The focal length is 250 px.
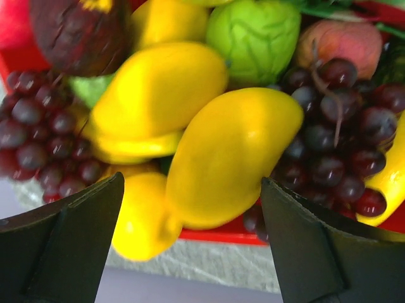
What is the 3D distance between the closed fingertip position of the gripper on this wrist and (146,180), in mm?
68

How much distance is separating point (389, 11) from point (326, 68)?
5.3 centimetres

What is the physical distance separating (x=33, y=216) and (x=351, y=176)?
6.32 inches

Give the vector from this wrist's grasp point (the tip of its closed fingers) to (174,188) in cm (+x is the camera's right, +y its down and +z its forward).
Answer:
(-1.2, 0.5, 1.3)

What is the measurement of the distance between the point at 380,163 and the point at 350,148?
17 millimetres

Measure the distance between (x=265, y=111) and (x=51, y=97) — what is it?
167 mm

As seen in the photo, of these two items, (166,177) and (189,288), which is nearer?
(166,177)

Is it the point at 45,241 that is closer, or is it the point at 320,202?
the point at 45,241

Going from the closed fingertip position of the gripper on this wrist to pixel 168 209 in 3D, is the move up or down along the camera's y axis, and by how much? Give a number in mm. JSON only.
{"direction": "down", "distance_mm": 29}

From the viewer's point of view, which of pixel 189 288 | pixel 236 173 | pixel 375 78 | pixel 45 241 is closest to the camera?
pixel 45 241

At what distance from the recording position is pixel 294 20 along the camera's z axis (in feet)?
0.518

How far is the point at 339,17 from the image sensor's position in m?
0.168

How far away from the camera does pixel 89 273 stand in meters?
0.106

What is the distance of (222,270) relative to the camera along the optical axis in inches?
14.34

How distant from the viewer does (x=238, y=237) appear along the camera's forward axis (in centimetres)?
23.2

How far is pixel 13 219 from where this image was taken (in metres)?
0.081

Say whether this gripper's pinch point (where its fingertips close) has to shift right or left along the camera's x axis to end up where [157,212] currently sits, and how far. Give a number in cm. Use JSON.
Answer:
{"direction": "left", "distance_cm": 2.9}

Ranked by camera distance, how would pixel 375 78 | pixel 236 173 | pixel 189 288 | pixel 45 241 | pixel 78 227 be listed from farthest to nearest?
pixel 189 288 → pixel 375 78 → pixel 236 173 → pixel 78 227 → pixel 45 241

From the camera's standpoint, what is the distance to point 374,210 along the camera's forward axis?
0.155 meters

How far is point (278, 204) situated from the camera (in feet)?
0.382

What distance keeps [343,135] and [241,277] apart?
11.35 inches

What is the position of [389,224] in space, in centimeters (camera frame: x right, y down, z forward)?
(15.9, 6.0, 20.6)

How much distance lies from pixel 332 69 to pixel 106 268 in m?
0.465

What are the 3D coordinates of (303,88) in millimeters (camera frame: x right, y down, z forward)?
(62, -39, 150)

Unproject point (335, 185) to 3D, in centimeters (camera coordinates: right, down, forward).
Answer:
(8.1, 1.9, 14.8)

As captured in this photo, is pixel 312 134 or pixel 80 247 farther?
pixel 312 134

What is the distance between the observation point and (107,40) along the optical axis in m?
0.150
